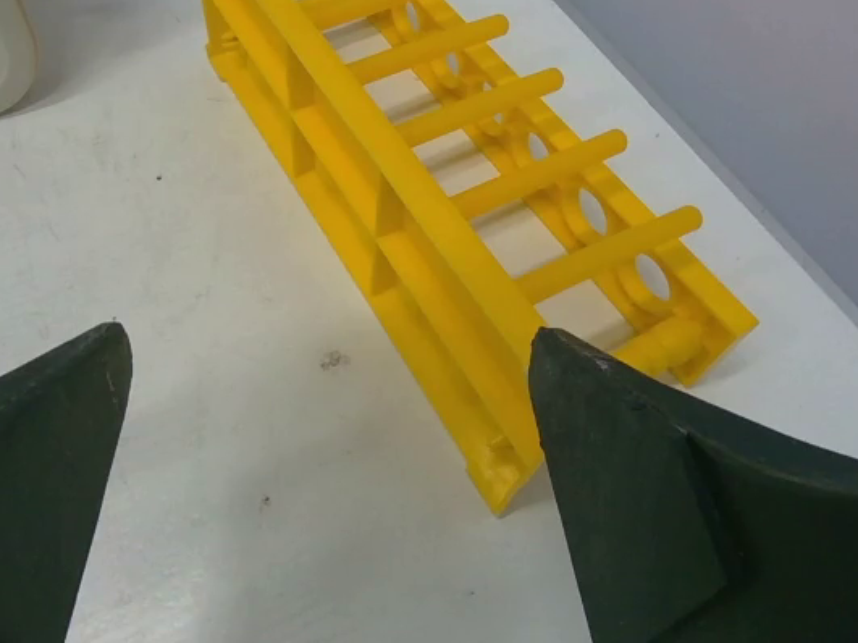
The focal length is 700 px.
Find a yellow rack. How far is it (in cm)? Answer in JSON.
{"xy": [461, 328], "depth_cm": 20.3}
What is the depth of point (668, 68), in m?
0.364
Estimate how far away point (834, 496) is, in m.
0.059
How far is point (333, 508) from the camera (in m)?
0.221
